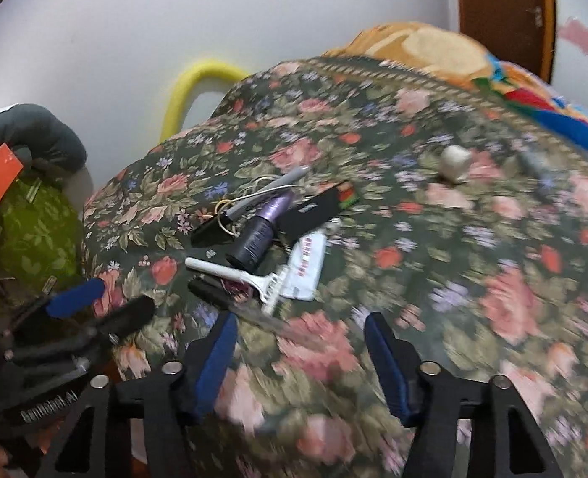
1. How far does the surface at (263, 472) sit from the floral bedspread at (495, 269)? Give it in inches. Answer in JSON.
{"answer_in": 9.1}
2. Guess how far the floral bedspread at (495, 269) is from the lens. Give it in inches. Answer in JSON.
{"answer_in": 6.5}
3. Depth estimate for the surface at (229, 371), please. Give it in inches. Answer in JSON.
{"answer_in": 6.4}
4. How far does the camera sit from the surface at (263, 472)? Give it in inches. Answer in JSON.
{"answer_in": 4.5}
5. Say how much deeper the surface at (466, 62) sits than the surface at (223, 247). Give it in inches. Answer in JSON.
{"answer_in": 3.3}
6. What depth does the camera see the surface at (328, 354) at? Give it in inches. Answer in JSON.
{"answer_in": 6.4}
